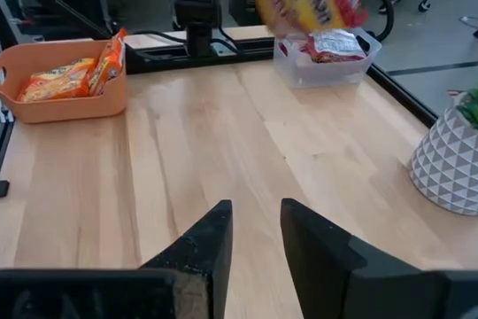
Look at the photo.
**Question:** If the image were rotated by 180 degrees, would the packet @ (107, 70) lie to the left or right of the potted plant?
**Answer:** Right

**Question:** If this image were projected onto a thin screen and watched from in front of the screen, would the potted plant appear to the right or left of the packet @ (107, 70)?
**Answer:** Right

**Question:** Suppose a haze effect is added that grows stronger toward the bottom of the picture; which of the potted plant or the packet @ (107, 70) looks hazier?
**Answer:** The potted plant

